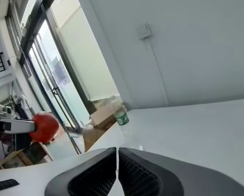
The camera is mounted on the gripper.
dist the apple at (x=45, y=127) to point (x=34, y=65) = 2.72 metres
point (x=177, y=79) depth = 0.65 metres
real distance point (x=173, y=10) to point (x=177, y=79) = 0.40 metres
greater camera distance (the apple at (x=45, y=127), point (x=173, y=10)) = Point (x=173, y=10)
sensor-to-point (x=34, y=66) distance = 2.11 metres
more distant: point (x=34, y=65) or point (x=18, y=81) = Point (x=18, y=81)
